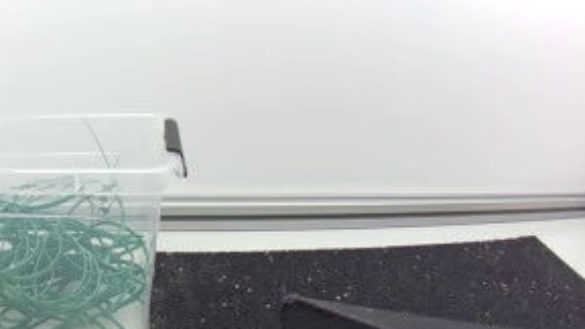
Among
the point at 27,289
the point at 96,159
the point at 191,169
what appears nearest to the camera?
the point at 27,289

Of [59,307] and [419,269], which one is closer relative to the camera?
[59,307]

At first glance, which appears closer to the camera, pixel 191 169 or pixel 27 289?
pixel 27 289

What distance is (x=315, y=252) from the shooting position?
562 mm

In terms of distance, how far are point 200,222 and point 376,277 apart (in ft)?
0.805

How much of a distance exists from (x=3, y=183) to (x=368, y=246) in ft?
1.563

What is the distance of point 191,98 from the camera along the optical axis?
1.955 feet

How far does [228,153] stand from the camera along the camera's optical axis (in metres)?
0.635

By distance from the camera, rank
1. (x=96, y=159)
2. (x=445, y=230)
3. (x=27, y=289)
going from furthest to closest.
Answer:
(x=445, y=230) > (x=96, y=159) > (x=27, y=289)

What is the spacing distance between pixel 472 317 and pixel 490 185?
0.393 metres

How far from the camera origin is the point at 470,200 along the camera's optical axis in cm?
74.3

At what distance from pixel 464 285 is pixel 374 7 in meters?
0.383

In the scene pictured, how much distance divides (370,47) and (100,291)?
1.617 ft

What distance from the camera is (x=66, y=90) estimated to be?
21.34 inches

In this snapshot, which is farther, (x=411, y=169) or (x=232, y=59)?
(x=411, y=169)

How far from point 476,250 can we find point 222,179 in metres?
0.382

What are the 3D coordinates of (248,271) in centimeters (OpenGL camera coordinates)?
(-4.6, -11.7, -50.0)

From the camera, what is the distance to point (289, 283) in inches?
19.26

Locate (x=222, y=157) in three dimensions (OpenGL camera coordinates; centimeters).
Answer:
(-9.7, 1.0, -63.4)

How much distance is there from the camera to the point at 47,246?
0.989ft

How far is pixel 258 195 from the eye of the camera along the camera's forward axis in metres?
0.651

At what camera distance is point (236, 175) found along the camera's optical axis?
649mm

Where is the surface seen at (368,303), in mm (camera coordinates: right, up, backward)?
(87, -142, -470)
